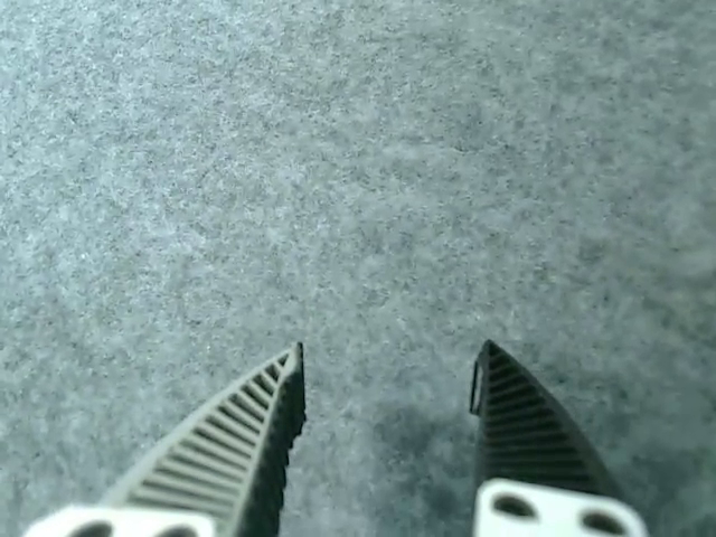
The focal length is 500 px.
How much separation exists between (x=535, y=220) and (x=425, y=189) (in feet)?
0.130

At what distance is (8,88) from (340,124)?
16.5cm

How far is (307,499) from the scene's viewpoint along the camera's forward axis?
0.151 metres

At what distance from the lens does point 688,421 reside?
14.5 cm

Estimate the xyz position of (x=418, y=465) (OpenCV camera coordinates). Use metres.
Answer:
(0.018, 0.058, 0.150)

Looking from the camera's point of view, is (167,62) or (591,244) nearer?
(591,244)

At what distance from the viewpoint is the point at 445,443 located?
15.1 cm

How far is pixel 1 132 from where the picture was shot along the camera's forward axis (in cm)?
22.7

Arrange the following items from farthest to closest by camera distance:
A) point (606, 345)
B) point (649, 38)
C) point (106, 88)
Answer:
point (106, 88), point (649, 38), point (606, 345)

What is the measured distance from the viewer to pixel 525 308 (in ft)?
0.535

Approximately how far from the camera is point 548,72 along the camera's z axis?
0.196 meters

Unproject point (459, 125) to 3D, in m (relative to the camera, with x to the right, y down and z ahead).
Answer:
(0.039, -0.055, 0.193)

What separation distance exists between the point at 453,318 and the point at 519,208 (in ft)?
0.151

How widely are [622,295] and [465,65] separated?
108 mm

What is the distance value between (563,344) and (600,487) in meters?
0.082

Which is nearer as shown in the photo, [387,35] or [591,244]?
[591,244]

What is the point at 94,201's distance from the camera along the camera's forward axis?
204 millimetres

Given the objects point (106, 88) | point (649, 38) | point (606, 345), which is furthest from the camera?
point (106, 88)

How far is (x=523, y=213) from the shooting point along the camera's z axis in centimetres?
17.5

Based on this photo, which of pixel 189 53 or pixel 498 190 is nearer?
pixel 498 190

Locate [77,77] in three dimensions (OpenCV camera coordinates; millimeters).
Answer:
(-129, -89, 234)

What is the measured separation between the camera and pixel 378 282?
17.4 cm

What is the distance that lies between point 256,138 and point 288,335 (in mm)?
85
